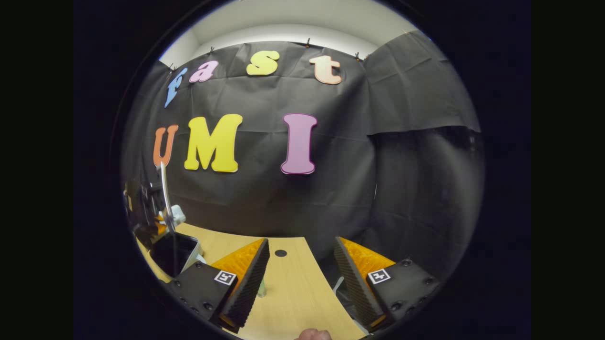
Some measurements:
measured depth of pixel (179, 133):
623 mm
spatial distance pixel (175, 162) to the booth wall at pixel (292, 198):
674 mm
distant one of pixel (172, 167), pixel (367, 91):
Pixel (367, 91)
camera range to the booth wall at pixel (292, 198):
762 mm
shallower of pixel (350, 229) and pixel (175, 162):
Pixel (175, 162)
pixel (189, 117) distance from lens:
646 mm
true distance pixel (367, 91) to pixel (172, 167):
1235 mm
